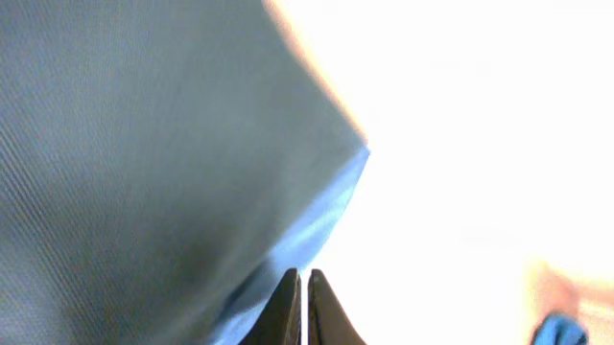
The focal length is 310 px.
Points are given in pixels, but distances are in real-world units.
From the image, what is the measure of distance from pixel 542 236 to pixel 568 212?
146 mm

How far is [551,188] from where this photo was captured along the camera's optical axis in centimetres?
47.9

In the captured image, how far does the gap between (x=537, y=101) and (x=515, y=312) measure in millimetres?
483

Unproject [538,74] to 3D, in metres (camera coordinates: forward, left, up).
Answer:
(0.313, -0.235, 0.101)

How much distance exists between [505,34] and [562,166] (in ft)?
0.794

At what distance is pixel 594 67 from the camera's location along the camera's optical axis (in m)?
0.283

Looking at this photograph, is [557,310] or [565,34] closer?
[565,34]

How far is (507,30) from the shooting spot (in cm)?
28.6

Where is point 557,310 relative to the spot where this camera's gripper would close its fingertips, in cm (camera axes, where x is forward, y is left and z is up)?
(68.0, -63.2, -31.4)

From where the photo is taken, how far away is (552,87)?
12.63 inches

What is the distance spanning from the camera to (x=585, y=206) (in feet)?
1.604

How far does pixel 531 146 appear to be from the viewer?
1.355ft

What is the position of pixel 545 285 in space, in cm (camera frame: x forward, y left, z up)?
(73.1, -56.5, -26.6)

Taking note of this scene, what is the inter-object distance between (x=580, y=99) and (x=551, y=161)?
0.134 meters

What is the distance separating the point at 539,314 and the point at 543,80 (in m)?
0.635

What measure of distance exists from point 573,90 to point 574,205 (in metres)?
0.283

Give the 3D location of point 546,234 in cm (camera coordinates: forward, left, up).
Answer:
(63.0, -48.9, -12.5)

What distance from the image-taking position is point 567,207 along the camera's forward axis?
1.684 feet

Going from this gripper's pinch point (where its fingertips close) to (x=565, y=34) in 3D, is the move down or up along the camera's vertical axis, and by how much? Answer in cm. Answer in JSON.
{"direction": "up", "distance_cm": 15.5}

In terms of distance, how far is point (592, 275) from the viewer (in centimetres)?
73.4

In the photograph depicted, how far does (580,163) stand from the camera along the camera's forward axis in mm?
405
